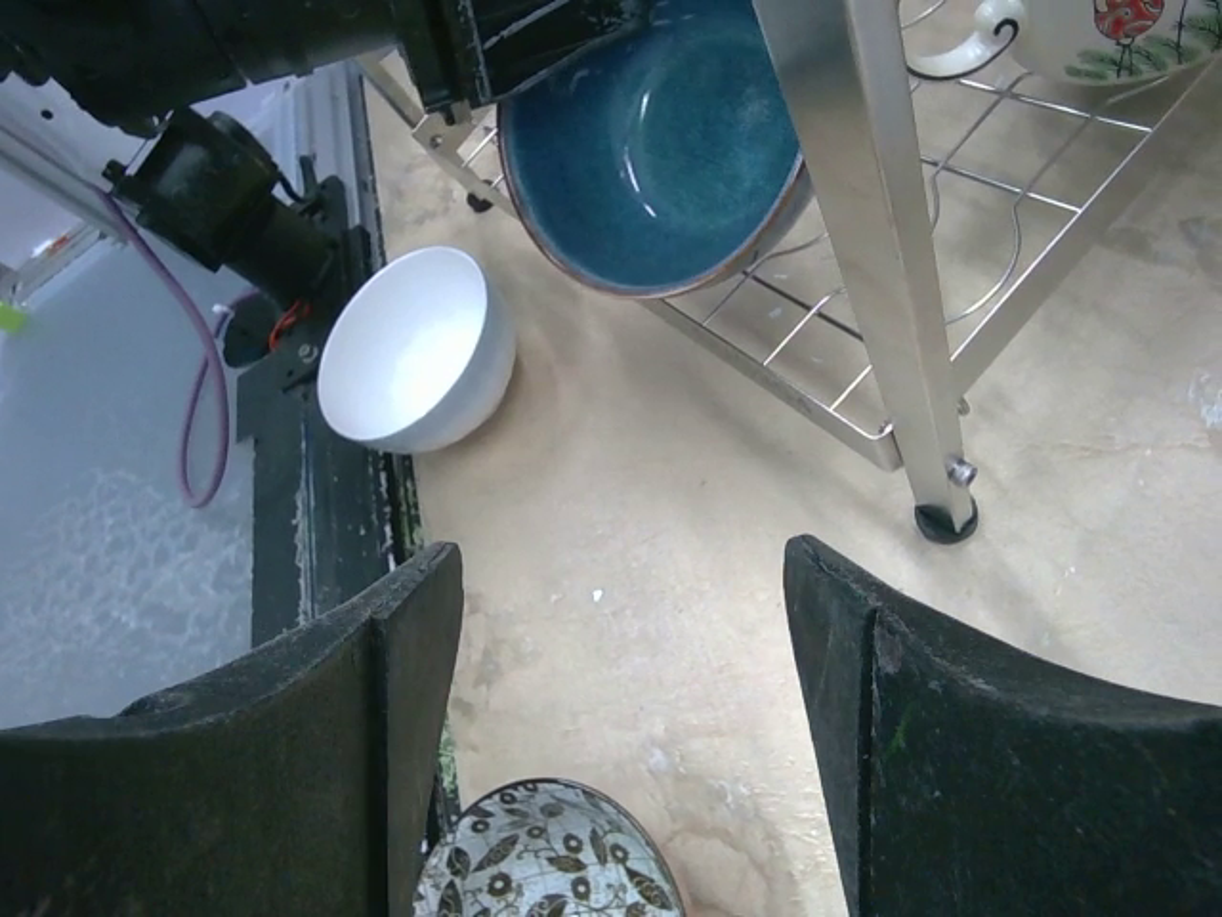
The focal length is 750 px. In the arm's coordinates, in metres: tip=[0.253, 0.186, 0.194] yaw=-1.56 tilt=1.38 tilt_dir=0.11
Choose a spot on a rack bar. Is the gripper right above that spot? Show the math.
Rack bar: at (837, 48)
Where the gripper would land: (835, 692)
Gap right in the picture ≈ 0.063 m
Gap up in the picture ≈ 0.050 m
Picture right, in the arm's axes = (cos(yaw), sin(yaw)) = (cos(-1.56), sin(-1.56)) = (0.011, -1.000)
Picture up, in the arm's axes = (-sin(yaw), cos(yaw)) = (1.000, 0.011)
Move = gap right × picture right + gap up × picture up = 0.063 × (0.011, -1.000) + 0.050 × (1.000, 0.011) = (0.051, -0.062) m
New position = tip + move = (0.253, 0.186) + (0.051, -0.062) = (0.304, 0.124) m
Length of the move = √(0.051² + (-0.062)²) = 0.080 m
Lined up (within 0.02 m)? 0.080 ≥ 0.02, so no
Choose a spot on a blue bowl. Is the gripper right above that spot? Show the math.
Blue bowl: at (655, 172)
Where the gripper would land: (835, 692)
Gap right in the picture ≈ -0.030 m
Gap up in the picture ≈ 0.210 m
Picture right, in the arm's axes = (cos(yaw), sin(yaw)) = (cos(-1.56), sin(-1.56)) = (0.011, -1.000)
Picture up, in the arm's axes = (-sin(yaw), cos(yaw)) = (1.000, 0.011)
Move = gap right × picture right + gap up × picture up = -0.030 × (0.011, -1.000) + 0.210 × (1.000, 0.011) = (0.210, 0.032) m
New position = tip + move = (0.253, 0.186) + (0.210, 0.032) = (0.463, 0.218) m
Length of the move = √(0.210² + 0.032²) = 0.212 m
Lined up (within 0.02 m)? 0.212 ≥ 0.02, so no
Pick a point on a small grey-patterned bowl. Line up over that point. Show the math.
Small grey-patterned bowl: at (545, 849)
Where the gripper would land: (835, 692)
Gap right in the picture ≈ -0.121 m
Gap up in the picture ≈ -0.055 m
Picture right, in the arm's axes = (cos(yaw), sin(yaw)) = (cos(-1.56), sin(-1.56)) = (0.011, -1.000)
Picture up, in the arm's axes = (-sin(yaw), cos(yaw)) = (1.000, 0.011)
Move = gap right × picture right + gap up × picture up = -0.121 × (0.011, -1.000) + (-0.055) × (1.000, 0.011) = (-0.056, 0.120) m
New position = tip + move = (0.253, 0.186) + (-0.056, 0.120) = (0.197, 0.306) m
Length of the move = √((-0.056)² + 0.120²) = 0.132 m
Lined up to begin with (within 0.02 m)? 0.132 ≥ 0.02, so no
